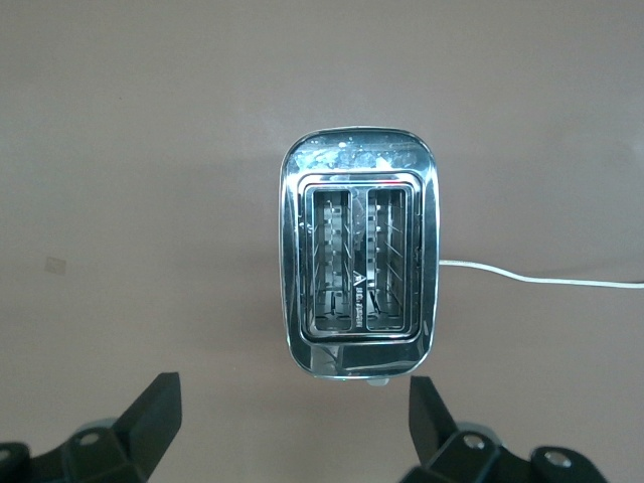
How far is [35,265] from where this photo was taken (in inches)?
22.20

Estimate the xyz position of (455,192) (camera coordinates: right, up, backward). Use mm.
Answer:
(184, 71, -547)

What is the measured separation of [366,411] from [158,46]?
60.3 centimetres

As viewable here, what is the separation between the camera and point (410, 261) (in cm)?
38.7

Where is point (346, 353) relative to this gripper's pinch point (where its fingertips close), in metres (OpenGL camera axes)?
(0.033, -0.051, -0.226)

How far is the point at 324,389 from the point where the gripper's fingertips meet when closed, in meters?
0.46

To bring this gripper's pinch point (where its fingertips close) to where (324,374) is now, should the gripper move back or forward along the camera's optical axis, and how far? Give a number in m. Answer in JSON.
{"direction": "forward", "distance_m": 0.231}

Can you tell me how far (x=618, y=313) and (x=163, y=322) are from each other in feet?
2.20

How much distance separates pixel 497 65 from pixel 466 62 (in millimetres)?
43

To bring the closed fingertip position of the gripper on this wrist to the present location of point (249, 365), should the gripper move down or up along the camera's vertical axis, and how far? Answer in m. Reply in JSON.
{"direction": "down", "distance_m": 0.125}

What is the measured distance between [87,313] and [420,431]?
58.7 cm

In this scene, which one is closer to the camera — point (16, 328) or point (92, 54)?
point (92, 54)

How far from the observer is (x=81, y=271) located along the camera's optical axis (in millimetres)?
565

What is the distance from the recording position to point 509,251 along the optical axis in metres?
0.56

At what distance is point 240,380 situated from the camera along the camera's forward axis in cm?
58.8

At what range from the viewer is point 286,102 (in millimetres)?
533

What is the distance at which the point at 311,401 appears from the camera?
23.27 inches

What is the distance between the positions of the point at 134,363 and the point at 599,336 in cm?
69.6

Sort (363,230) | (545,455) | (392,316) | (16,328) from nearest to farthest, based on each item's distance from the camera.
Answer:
(545,455) → (363,230) → (392,316) → (16,328)

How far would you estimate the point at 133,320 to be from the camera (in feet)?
1.89

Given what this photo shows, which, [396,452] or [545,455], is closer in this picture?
[545,455]

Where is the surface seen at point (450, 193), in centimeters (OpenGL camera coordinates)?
(17.7, 6.9, -54.7)

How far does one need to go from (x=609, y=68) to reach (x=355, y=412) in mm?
602

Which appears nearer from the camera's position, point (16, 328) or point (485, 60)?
point (485, 60)

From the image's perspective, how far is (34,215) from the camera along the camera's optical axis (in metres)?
0.56

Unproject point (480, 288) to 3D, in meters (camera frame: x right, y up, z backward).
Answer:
(0.227, -0.066, -0.565)

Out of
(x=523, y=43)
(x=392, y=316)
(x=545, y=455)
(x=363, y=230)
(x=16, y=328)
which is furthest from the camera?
(x=16, y=328)
